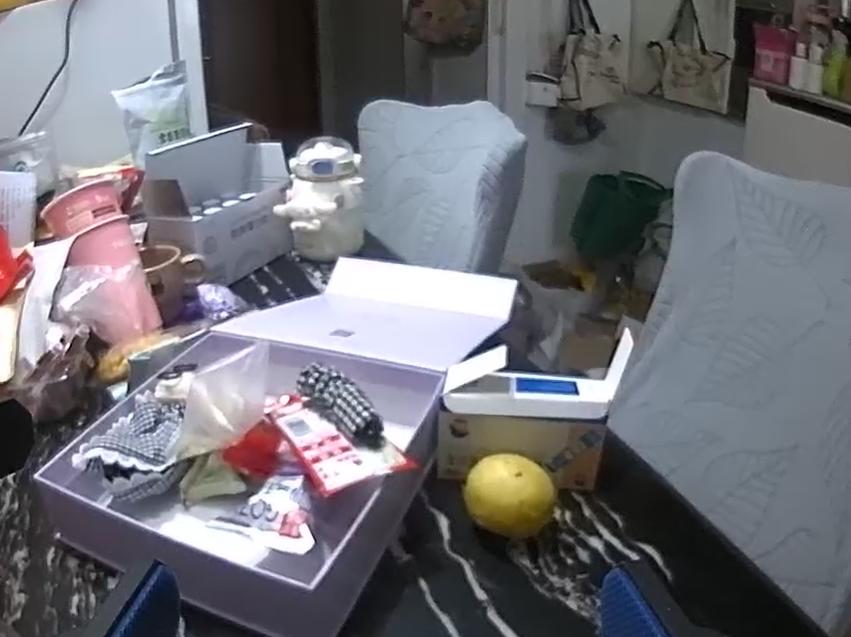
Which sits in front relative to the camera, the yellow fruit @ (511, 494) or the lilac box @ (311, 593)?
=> the lilac box
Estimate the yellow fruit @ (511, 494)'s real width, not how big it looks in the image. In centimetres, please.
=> around 6 centimetres
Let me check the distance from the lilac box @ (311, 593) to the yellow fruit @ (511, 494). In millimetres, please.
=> around 139 millimetres
